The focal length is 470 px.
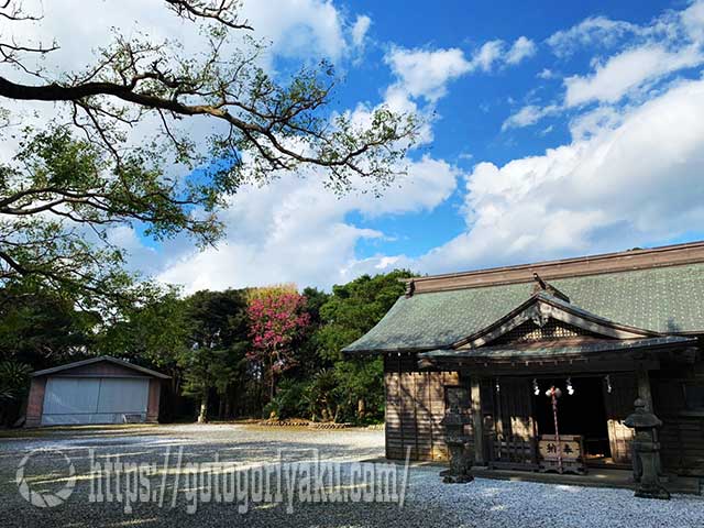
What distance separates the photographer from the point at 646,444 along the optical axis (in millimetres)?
8031

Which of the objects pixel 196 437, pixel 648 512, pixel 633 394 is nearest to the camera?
pixel 648 512

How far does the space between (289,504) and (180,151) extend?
6294mm

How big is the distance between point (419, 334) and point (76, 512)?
8393 millimetres

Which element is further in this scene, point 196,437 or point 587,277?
point 196,437

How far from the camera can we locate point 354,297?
24.9 metres

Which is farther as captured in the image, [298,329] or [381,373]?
[298,329]

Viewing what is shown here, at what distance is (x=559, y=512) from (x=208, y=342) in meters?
27.3

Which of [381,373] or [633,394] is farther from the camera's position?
[381,373]

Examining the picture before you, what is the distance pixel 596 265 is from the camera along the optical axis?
13.3 meters

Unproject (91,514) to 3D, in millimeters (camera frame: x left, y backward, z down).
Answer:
(3764, -6871, 3621)

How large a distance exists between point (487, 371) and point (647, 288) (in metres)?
4.84

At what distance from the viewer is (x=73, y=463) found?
1202cm

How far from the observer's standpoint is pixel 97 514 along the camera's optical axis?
6867 mm

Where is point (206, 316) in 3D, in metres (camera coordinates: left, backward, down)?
(9.58, -31.22, 3.43)

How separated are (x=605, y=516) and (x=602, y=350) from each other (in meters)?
3.11

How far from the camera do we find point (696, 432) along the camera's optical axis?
369 inches

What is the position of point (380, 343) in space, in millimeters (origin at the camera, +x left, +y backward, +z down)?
(-746, -12625, 2120)

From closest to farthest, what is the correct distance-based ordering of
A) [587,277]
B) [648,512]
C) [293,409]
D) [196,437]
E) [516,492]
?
[648,512]
[516,492]
[587,277]
[196,437]
[293,409]

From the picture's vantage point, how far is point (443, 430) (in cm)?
1195

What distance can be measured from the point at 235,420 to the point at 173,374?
6.10 metres

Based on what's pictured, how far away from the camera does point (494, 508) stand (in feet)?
23.8

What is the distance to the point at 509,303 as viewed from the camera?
13336 millimetres
